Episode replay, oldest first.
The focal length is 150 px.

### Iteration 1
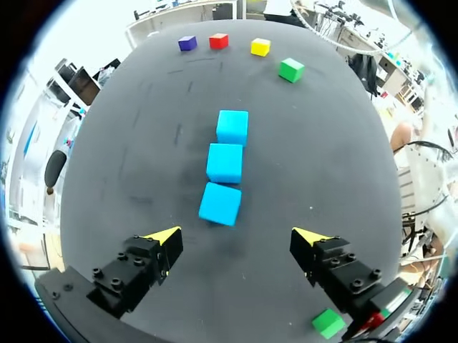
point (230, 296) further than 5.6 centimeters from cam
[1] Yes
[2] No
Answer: [1]
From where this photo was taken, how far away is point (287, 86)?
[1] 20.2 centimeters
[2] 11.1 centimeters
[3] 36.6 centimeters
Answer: [1]
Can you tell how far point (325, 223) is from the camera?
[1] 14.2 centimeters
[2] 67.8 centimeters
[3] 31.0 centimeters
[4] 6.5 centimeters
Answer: [1]
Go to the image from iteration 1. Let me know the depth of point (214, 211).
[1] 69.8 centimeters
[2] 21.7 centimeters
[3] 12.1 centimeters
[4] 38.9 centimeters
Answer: [3]
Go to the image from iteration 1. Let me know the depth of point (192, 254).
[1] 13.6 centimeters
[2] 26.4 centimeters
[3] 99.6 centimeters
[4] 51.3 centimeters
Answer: [1]

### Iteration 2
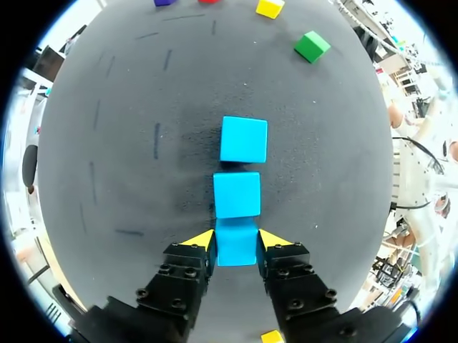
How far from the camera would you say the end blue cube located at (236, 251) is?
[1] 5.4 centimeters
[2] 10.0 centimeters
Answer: [2]

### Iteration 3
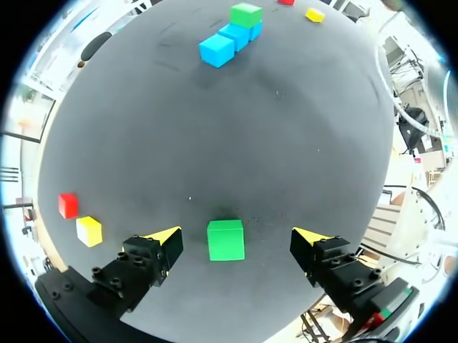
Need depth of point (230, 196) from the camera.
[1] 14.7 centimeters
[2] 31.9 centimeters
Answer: [1]

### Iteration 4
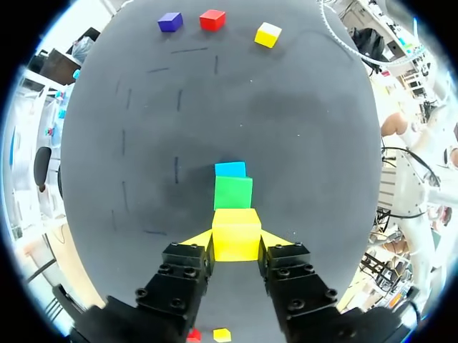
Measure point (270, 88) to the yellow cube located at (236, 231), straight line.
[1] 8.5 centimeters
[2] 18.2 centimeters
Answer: [2]
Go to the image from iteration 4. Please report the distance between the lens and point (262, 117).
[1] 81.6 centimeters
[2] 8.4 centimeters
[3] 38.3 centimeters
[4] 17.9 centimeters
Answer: [4]
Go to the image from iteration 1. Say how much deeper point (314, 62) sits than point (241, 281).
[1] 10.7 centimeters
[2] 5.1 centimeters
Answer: [1]
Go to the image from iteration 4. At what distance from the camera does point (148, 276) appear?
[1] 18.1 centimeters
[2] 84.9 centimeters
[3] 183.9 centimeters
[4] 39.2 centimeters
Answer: [1]
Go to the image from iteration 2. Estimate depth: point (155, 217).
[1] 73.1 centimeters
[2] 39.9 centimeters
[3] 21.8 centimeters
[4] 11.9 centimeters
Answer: [4]
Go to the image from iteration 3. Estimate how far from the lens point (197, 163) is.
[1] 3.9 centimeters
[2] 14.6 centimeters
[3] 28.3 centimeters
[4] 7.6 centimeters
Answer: [2]
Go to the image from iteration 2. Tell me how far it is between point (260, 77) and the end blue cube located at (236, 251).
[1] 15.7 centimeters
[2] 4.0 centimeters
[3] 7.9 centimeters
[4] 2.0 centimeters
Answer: [1]
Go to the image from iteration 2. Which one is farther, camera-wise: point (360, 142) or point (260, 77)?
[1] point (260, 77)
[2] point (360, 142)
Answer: [2]
